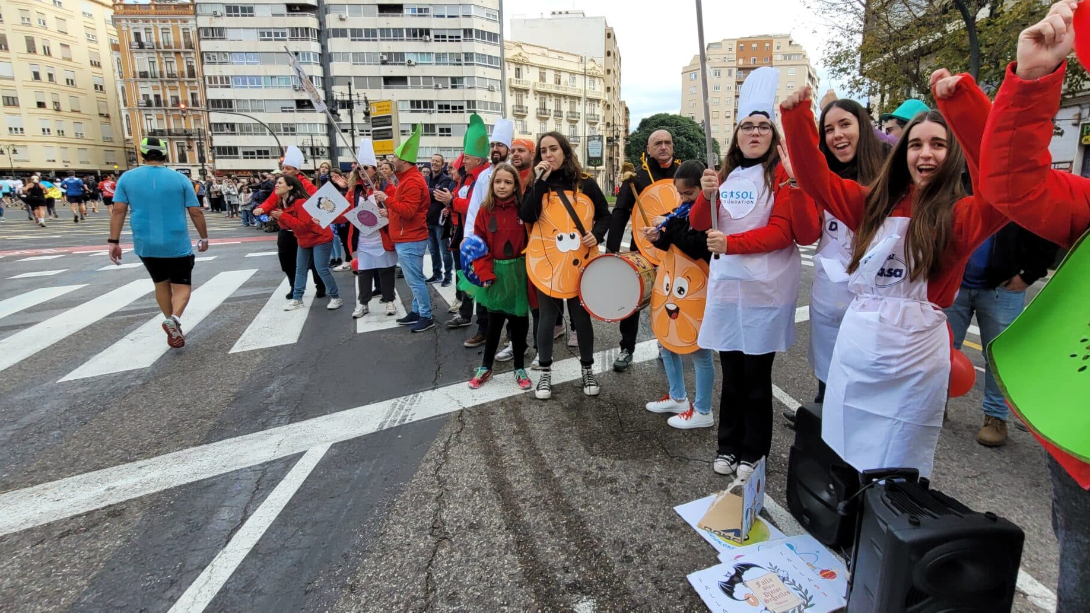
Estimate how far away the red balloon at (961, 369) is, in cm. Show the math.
Opposite edges: (957, 349), (955, 398)
Physical size ≈ 19.9 cm
Apparent size = √((957 - 955)² + (398 - 349)²) = 49 px
Focal length ≈ 510 px
Depth = focal length × physical size / apparent size = 510 × 19.9 / 49 = 207.1 cm
